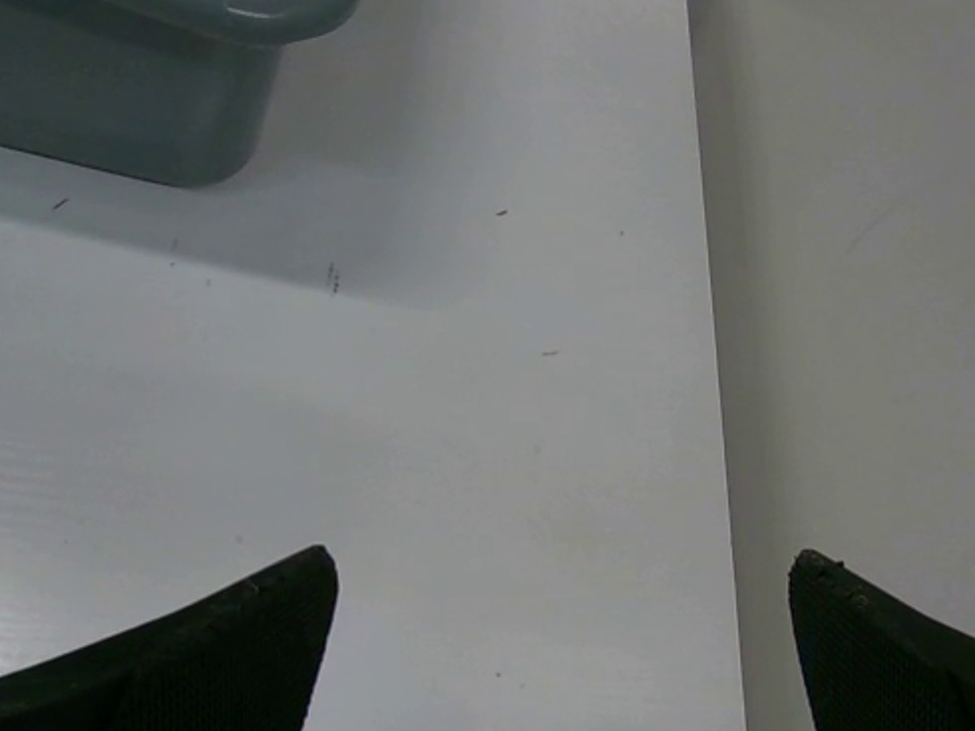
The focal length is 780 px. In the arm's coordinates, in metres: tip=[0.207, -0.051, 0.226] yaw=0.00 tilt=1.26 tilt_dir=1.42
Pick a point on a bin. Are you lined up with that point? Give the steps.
Bin: pixel (136, 72)
Spot straight below the gripper: (360, 671)
Offset right in the picture: about -0.118 m
Offset up in the picture: about 0.201 m
Picture right, in the arm's axes = (cos(yaw), sin(yaw)) = (cos(0.00), sin(0.00)) = (1.000, 0.000)
Picture up, in the arm's axes = (-sin(yaw), cos(yaw)) = (0.000, 1.000)
Move = offset right * picture right + offset up * picture up = -0.118 * (1.000, 0.000) + 0.201 * (0.000, 1.000) = (-0.118, 0.201) m
New position = tip + move = (0.207, -0.051) + (-0.118, 0.201) = (0.089, 0.150) m
Length of the move = sqrt((-0.118)^2 + 0.201^2) = 0.233 m
Lined up (within 0.02 m)? 0.233 >= 0.02, so no
